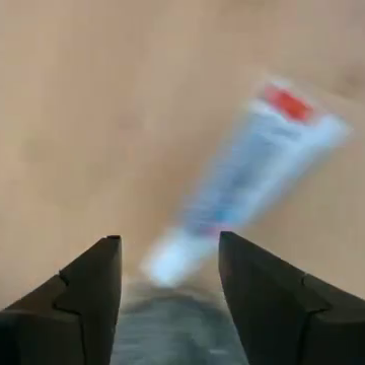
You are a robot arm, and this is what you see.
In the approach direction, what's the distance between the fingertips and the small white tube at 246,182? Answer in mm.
51 mm
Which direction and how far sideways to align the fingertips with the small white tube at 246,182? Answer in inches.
Right 1.6 in
